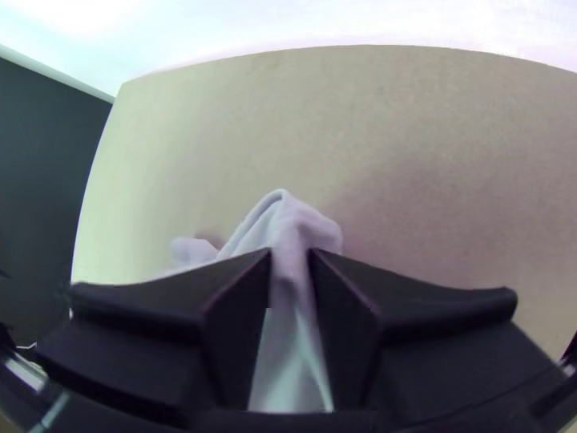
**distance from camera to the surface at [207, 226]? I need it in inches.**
8.7 inches.

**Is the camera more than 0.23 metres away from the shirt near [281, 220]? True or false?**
False.

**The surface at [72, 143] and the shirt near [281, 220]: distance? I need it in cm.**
166.4 centimetres.

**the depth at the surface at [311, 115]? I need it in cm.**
17.3 centimetres.

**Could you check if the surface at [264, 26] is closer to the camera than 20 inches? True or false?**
True.

